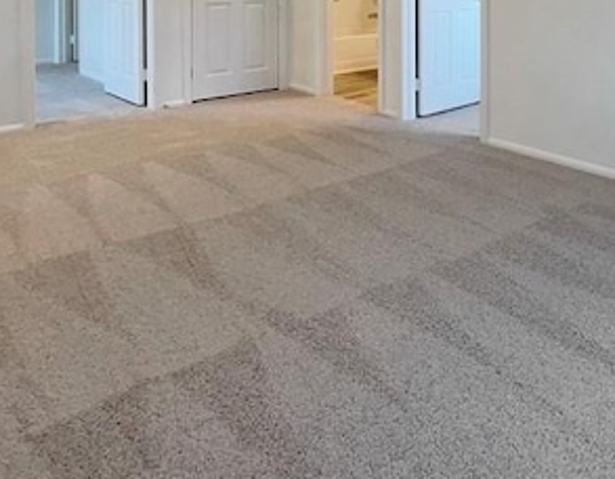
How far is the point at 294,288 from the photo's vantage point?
3334 millimetres

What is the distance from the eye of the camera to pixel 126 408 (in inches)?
98.1

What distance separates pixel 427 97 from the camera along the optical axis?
6898 mm

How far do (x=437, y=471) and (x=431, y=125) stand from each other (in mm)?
4676

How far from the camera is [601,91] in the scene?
505 cm

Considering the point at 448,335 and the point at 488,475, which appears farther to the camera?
the point at 448,335

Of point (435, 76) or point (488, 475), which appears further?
point (435, 76)

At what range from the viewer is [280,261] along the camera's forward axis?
3.63 m

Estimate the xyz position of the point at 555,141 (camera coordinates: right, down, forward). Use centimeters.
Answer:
(164, -65, 542)

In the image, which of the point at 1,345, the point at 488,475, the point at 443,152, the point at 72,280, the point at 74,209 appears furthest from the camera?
the point at 443,152

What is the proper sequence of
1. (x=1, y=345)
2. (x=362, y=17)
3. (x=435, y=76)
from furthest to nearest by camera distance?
(x=362, y=17) → (x=435, y=76) → (x=1, y=345)

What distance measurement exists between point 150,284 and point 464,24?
15.2 ft

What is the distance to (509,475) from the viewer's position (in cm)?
213

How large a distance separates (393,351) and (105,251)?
5.07 feet

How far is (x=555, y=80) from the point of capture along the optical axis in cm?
535

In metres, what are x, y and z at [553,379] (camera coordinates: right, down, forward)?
(0.77, 0.44, 2.61)

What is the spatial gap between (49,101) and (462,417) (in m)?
6.09

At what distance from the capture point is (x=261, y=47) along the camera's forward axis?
7.85 metres

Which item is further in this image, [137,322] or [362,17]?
[362,17]

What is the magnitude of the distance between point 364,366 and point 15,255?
180 cm

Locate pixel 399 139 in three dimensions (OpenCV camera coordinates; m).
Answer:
(0.67, -0.72, 6.00)

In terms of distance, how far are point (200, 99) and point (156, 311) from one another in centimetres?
460

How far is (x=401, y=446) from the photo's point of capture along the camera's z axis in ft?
7.46
